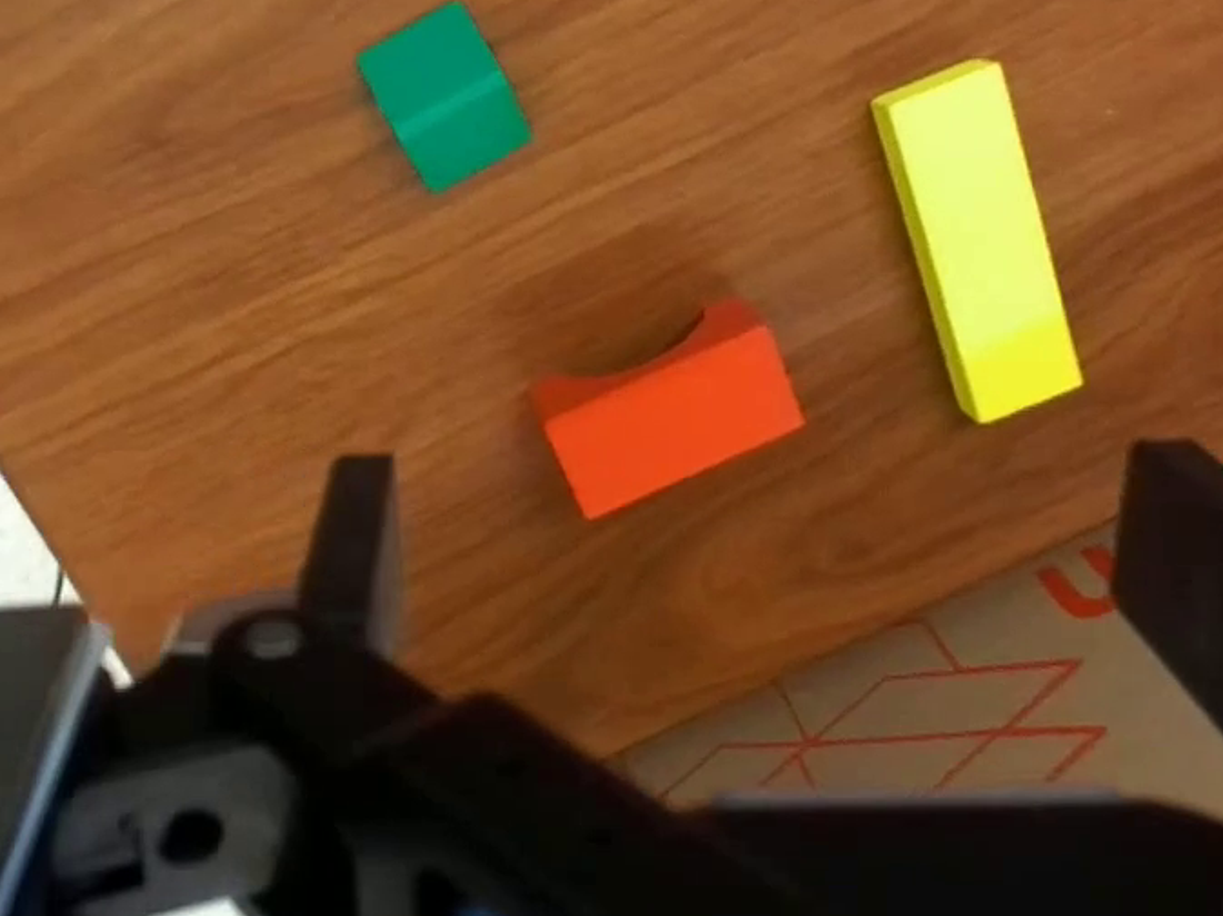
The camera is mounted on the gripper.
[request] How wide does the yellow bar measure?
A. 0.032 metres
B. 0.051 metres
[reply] A. 0.032 metres
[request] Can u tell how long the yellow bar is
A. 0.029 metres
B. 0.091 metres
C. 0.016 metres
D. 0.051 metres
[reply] B. 0.091 metres
